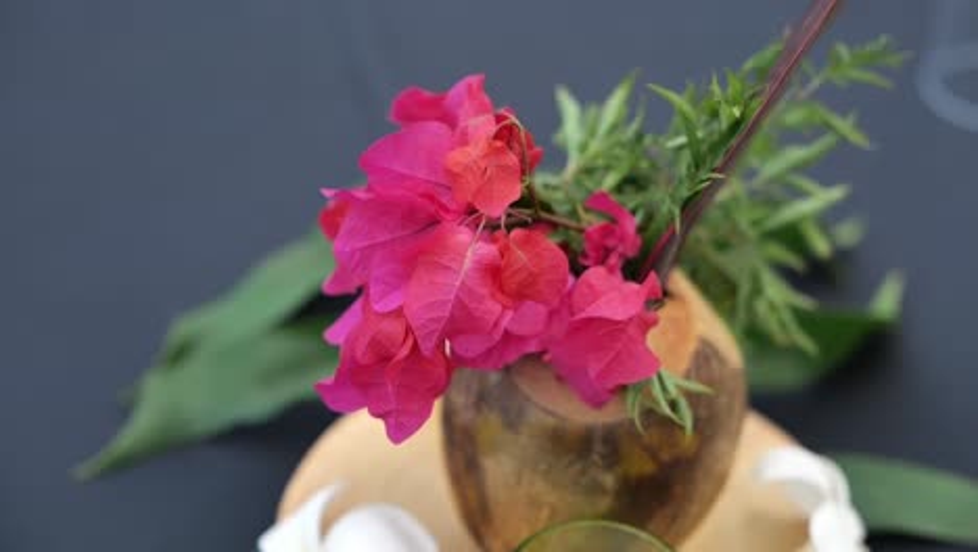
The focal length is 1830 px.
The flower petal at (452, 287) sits 49.4 centimeters from the camera.
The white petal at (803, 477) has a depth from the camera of 63.0 centimeters.
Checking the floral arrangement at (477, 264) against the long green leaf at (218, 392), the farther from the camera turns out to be the long green leaf.
